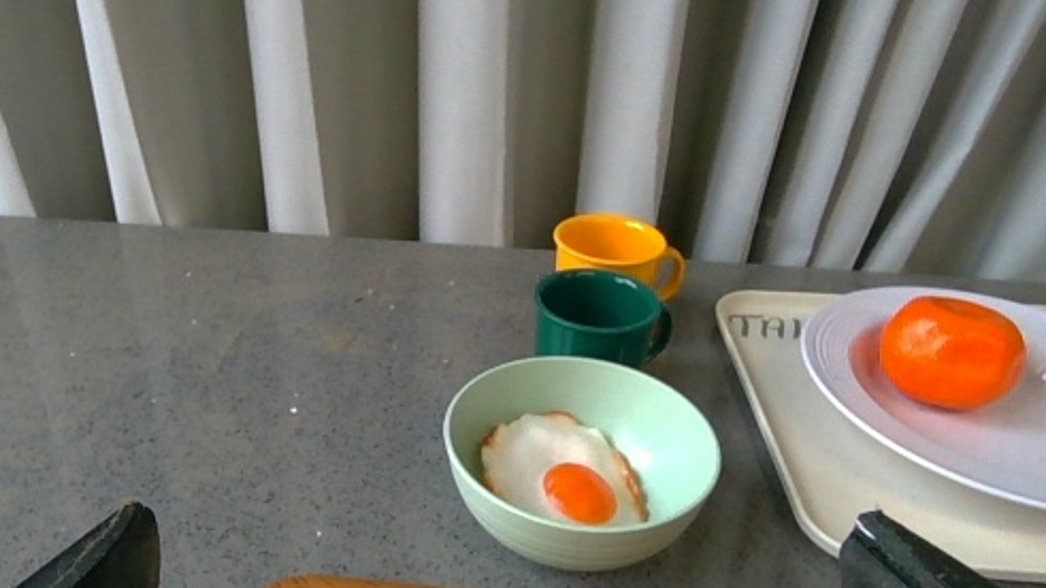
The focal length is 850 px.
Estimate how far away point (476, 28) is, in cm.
58.9
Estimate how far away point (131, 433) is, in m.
0.487
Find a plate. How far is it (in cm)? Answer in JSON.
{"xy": [1025, 448], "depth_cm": 48.0}
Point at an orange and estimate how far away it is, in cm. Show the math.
Pixel: (955, 354)
Edge pixels: (938, 406), (965, 301)
Size in the image = √((965 - 938)² + (406 - 301)²) = 108 px
Physical size ≈ 6.3 cm
Depth = focal length · physical size / size in the image = 850 · 6.3 / 108 = 49.6 cm
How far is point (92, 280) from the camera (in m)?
0.646
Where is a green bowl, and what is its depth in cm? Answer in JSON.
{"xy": [652, 422], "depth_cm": 44.0}
